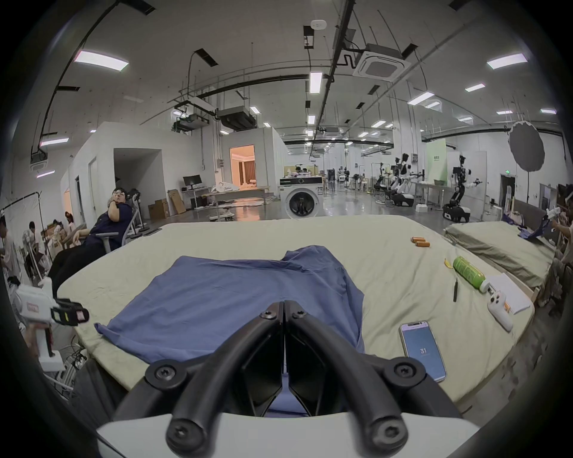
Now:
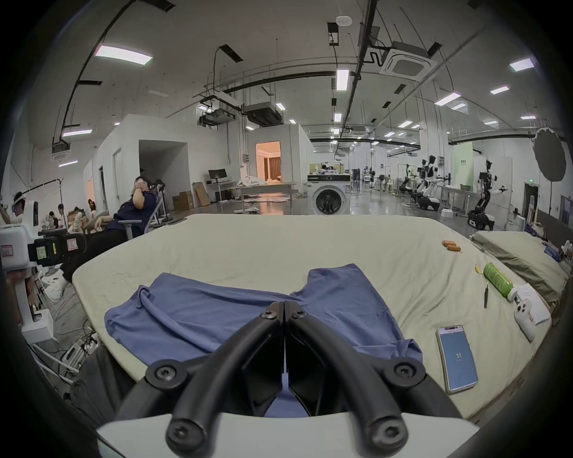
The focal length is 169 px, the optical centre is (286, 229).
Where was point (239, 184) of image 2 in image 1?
[213, 191]
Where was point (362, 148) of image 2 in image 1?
[336, 149]
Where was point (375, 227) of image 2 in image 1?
[344, 228]
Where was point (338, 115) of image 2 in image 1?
[312, 117]
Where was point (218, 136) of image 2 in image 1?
[192, 141]
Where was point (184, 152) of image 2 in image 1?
[159, 159]
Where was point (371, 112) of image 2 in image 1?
[345, 113]
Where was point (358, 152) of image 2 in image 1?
[332, 152]
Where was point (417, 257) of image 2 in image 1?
[383, 255]
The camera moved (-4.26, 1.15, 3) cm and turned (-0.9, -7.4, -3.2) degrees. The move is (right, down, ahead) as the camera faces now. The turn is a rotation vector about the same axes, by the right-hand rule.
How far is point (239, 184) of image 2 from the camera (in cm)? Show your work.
Same point in image 1: (213, 191)
Lens distortion: too large to triangulate
Estimated depth ≈ 241.8 cm
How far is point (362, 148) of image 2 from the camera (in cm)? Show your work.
Same point in image 1: (336, 149)
Lens distortion: too large to triangulate
Estimated depth ≈ 721.9 cm
